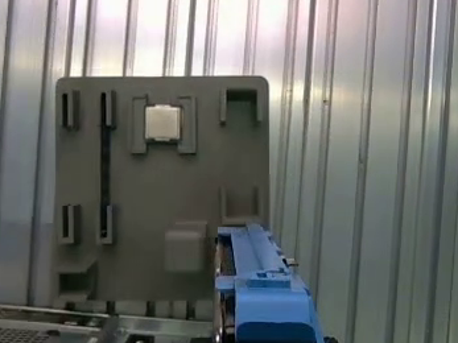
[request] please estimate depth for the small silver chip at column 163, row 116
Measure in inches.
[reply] 19.6 inches.
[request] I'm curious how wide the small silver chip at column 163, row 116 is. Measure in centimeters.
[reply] 3.3 centimeters.
